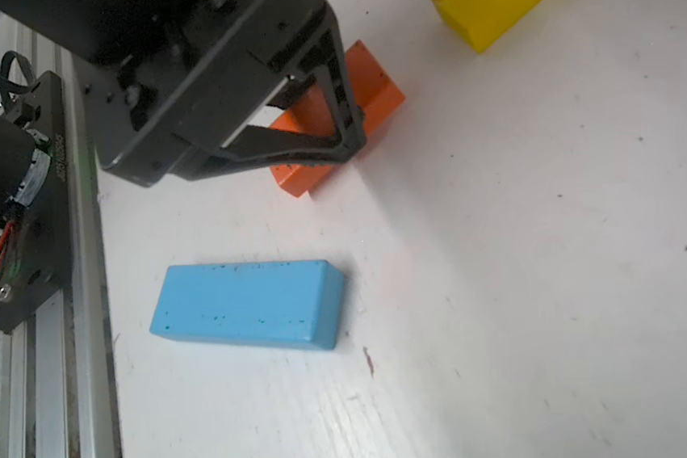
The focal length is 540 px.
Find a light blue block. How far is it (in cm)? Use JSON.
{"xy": [249, 304], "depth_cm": 21.3}
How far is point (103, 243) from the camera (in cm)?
30.2
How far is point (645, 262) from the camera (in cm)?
15.6
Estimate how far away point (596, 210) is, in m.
0.170
